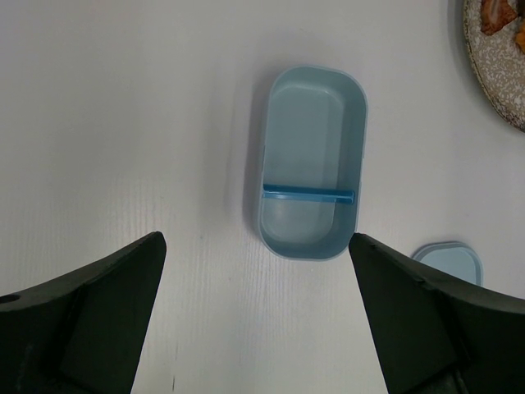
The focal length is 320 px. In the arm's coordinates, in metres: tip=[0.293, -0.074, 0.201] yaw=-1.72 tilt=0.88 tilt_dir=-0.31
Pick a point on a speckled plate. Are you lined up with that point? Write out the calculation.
Speckled plate: at (496, 57)
Where the gripper would land if it went straight down: (227, 217)
Offset right in the image ≈ 0.320 m
Offset up in the image ≈ 0.193 m
Image right, in the arm's axes = (cos(yaw), sin(yaw)) = (cos(-1.72), sin(-1.72)) = (-0.149, -0.989)
Image up, in the arm's axes = (-sin(yaw), cos(yaw)) = (0.989, -0.149)
Move = offset right × image right + offset up × image up = 0.320 × (-0.149, -0.989) + 0.193 × (0.989, -0.149) = (0.143, -0.345) m
New position = tip + move = (0.293, -0.074) + (0.143, -0.345) = (0.436, -0.419) m
Distance to move = √(0.143² + (-0.345)²) = 0.373 m
Lined up (within 0.02 m)? 0.373 ≥ 0.02, so no
